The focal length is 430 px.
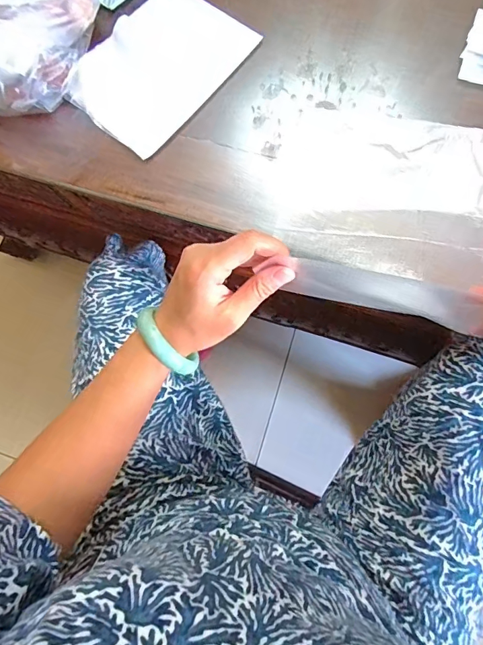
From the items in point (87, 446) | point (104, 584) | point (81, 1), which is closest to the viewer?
point (104, 584)

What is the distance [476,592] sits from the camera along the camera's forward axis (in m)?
0.444

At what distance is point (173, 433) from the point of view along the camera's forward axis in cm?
52.9

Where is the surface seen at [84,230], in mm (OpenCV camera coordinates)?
(-249, -153, 688)

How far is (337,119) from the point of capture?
428 mm

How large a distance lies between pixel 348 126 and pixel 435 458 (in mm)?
350

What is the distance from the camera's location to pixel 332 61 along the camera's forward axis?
44.6 cm

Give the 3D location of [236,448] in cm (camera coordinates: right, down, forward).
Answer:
(-0.5, 16.4, 61.4)

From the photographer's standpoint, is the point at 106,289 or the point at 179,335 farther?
the point at 106,289

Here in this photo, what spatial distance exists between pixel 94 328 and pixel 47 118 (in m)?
0.251

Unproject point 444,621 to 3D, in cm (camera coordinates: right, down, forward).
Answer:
(18.9, 27.1, 43.1)

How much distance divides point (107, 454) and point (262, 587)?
6.09 inches

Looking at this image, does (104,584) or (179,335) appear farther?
(179,335)

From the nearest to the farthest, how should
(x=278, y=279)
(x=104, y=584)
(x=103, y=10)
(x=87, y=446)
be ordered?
(x=104, y=584)
(x=278, y=279)
(x=87, y=446)
(x=103, y=10)

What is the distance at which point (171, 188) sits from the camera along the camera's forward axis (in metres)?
0.449

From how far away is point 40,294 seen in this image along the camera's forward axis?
1.204 metres

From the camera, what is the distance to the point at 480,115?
42.4 centimetres

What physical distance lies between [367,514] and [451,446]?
0.118 m

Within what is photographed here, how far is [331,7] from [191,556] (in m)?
0.576

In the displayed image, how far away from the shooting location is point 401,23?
0.451 metres

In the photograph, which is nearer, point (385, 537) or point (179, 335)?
point (179, 335)

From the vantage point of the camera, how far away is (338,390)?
100.7 centimetres

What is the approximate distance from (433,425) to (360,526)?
134mm
